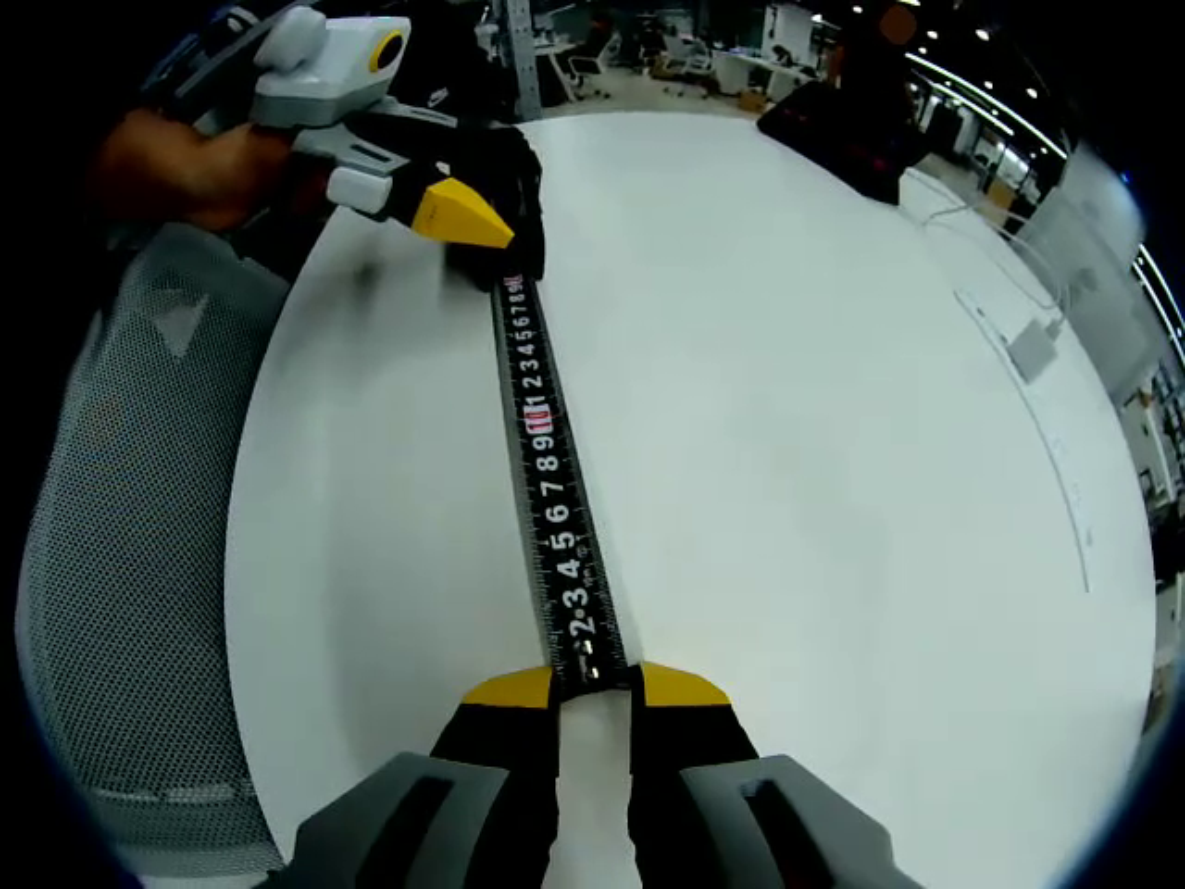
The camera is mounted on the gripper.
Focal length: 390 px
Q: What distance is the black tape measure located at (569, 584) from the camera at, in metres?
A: The depth is 0.118 metres.
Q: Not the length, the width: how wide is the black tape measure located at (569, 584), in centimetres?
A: Probably around 2.3 centimetres.
